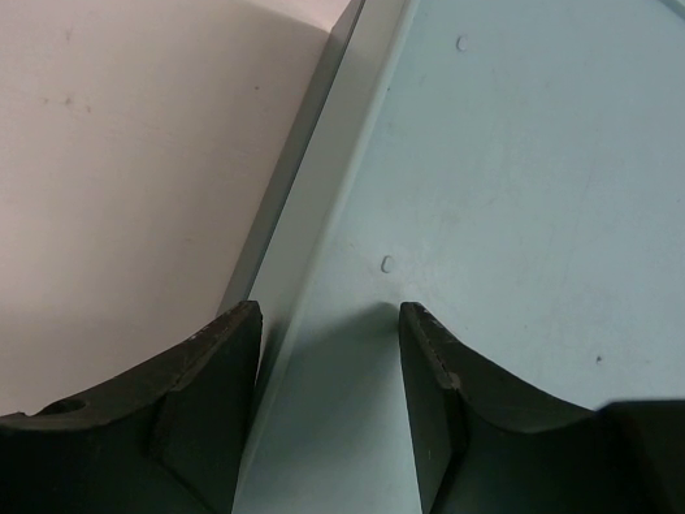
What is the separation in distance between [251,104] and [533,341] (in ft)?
0.720

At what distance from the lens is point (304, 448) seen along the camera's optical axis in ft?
0.459

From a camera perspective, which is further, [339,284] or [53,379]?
[53,379]

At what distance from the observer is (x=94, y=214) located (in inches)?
10.83

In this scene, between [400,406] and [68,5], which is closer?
[400,406]

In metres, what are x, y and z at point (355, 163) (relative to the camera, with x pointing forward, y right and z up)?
(0.145, 0.004, 0.027)

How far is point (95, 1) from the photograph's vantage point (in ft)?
0.931

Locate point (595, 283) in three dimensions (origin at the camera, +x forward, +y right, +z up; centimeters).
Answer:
(17.8, 9.1, -0.9)

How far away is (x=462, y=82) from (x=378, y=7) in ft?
0.129

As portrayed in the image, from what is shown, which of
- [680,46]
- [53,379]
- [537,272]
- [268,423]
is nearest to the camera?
[268,423]

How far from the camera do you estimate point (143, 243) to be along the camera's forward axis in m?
0.282

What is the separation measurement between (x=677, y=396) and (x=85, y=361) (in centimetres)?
27.5

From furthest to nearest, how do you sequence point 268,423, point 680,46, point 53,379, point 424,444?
point 53,379, point 680,46, point 268,423, point 424,444

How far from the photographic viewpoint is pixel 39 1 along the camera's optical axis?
0.274m

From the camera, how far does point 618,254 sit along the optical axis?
182 mm

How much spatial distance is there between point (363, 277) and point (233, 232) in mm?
167

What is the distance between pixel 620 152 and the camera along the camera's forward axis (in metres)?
0.185

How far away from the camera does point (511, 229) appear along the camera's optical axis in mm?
167

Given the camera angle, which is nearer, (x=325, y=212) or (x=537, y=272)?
(x=325, y=212)

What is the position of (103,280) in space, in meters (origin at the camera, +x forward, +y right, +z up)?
(0.274, -0.128, -0.012)

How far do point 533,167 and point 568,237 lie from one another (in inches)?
1.09

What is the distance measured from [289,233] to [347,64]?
0.064 m

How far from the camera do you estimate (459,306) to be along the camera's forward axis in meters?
0.159
